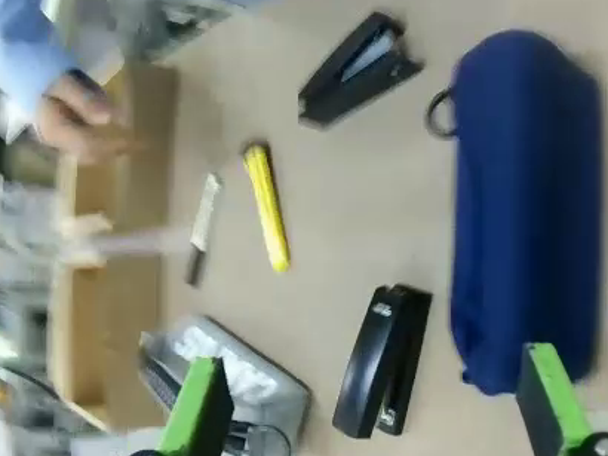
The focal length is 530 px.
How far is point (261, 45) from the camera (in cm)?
57.7
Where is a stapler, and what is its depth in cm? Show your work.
Location: (383, 358)
Opposite edges: (363, 439), (402, 286)
Apparent size = sqrt((402 - 363)^2 + (439 - 286)^2) = 158 px
Real size: about 11.8 cm
Depth = focal length * real size / apparent size = 530 * 11.8 / 158 = 39.6 cm
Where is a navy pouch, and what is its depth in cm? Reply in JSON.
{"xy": [525, 199], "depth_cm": 26.5}
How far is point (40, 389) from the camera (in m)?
2.13
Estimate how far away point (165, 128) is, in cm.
70.7
